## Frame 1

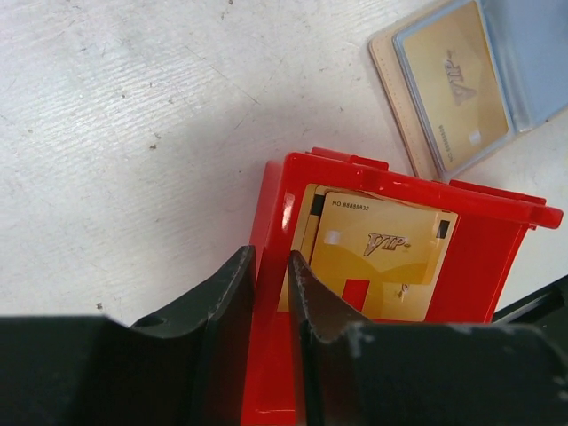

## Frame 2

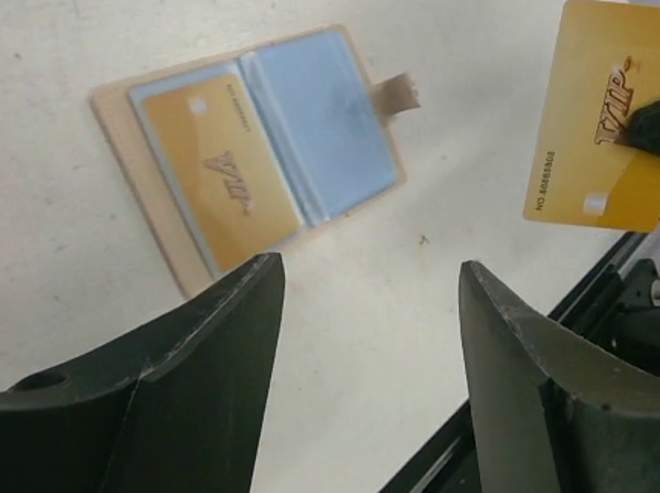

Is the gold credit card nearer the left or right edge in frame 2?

left

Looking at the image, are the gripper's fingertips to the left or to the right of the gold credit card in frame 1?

left

